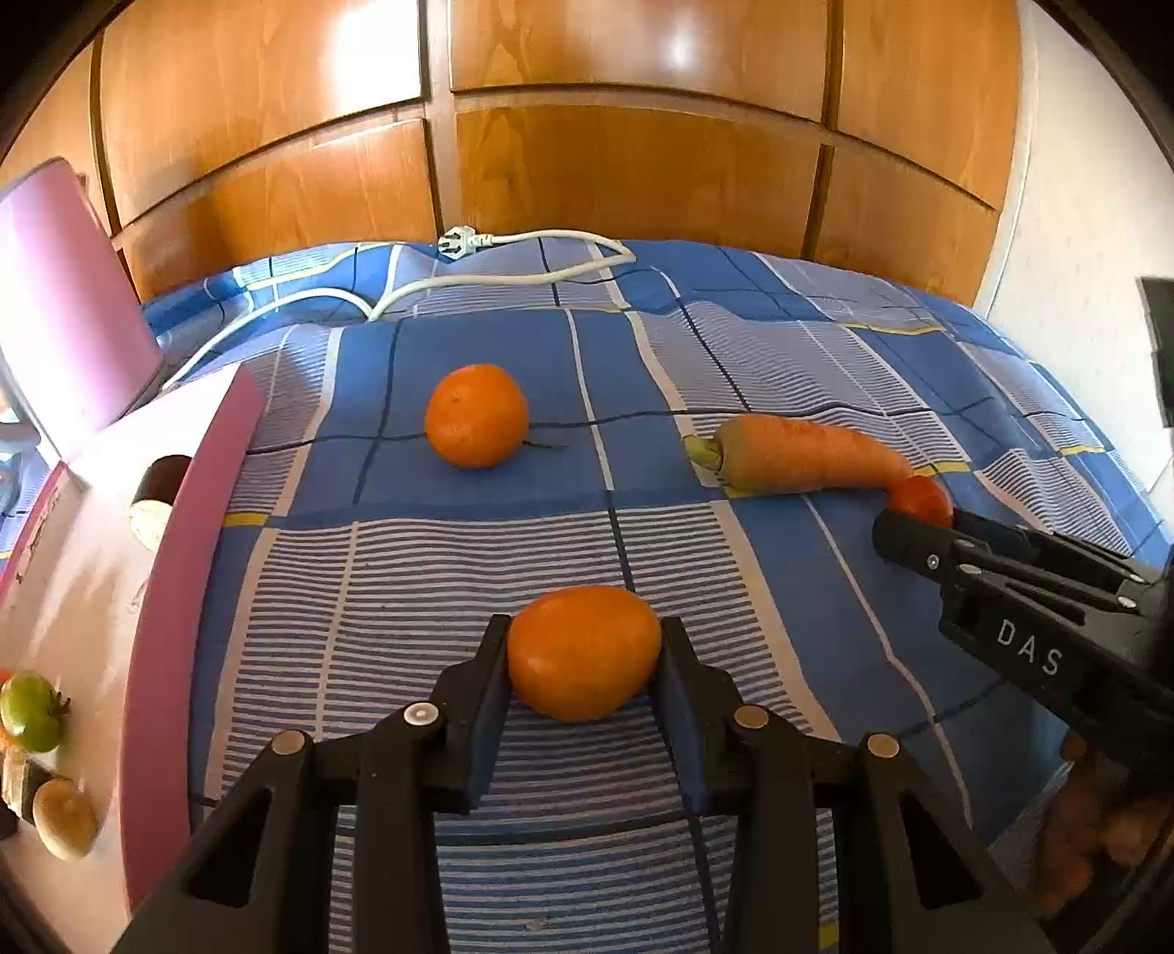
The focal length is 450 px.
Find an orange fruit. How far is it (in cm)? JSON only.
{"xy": [585, 647], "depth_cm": 9.4}
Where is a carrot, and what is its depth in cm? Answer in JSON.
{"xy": [756, 452], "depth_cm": 15.0}
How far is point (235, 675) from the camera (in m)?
0.10
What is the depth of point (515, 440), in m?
0.16
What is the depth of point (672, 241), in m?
0.36
